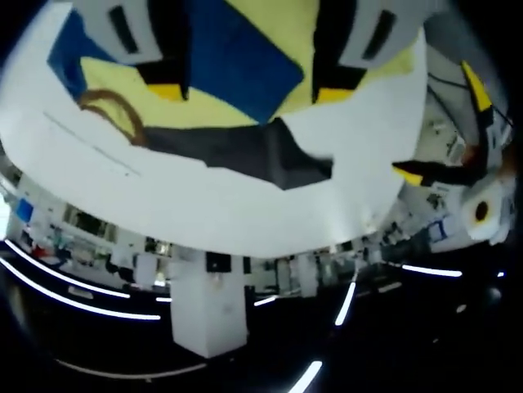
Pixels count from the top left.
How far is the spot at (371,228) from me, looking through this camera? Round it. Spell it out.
seventy-two centimetres
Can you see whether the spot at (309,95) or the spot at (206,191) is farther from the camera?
the spot at (206,191)
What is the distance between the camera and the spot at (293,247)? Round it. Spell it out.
one hundred twenty-three centimetres
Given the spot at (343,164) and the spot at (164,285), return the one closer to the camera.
the spot at (343,164)
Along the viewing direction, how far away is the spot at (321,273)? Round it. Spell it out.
four hundred eighty-six centimetres
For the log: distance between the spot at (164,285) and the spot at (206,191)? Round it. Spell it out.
six hundred twenty centimetres
